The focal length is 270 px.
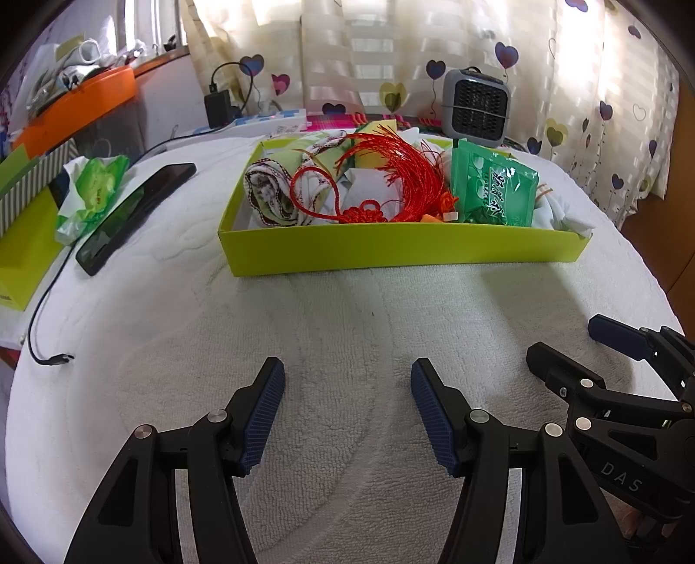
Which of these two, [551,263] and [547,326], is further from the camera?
[551,263]

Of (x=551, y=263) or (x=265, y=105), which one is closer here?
(x=551, y=263)

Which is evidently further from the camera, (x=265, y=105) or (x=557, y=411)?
(x=265, y=105)

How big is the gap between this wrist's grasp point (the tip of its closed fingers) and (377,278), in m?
0.055

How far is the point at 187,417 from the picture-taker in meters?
0.102

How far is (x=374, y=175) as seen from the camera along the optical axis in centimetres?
18.3

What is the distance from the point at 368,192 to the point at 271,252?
82 millimetres

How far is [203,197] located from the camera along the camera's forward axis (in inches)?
8.51

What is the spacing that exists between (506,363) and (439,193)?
4.74 inches

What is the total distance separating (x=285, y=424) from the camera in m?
0.104

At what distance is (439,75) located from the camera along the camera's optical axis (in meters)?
0.363

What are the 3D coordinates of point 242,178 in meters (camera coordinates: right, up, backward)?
(-0.074, 0.083, -0.166)

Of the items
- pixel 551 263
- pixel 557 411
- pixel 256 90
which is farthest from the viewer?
pixel 256 90

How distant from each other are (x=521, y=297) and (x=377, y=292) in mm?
98

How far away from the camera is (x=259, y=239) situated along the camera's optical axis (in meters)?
0.131

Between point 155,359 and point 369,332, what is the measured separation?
121 mm

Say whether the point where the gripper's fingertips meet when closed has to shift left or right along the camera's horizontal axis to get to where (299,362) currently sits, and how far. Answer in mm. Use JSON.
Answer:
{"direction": "left", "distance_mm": 22}

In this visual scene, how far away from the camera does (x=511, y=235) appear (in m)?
0.144

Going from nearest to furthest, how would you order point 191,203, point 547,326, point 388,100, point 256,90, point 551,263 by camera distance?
point 547,326 < point 551,263 < point 191,203 < point 256,90 < point 388,100

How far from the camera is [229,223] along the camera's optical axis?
141 millimetres

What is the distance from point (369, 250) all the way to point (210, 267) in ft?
0.347

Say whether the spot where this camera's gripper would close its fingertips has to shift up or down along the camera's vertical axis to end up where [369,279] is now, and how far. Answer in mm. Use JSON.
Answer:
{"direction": "up", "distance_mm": 44}

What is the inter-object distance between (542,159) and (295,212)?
49.5cm

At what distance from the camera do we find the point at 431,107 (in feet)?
1.418

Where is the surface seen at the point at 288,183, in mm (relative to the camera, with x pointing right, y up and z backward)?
(-35, 68, -151)

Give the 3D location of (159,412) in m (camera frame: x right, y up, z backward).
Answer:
(-0.094, -0.059, -0.101)

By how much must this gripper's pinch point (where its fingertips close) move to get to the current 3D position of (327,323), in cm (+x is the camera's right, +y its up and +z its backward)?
(-1.0, 2.0, -0.7)
